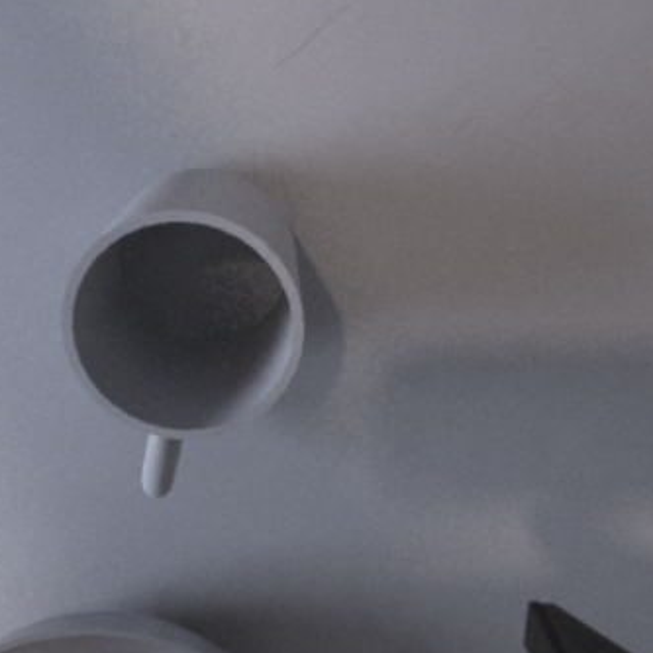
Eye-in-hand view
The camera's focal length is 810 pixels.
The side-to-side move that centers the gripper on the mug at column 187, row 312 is 0.016 m to the left.
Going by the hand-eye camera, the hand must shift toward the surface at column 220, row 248 up.
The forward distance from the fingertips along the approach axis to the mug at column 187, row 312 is 0.188 m.
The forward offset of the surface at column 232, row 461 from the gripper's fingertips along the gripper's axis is 0.192 m.
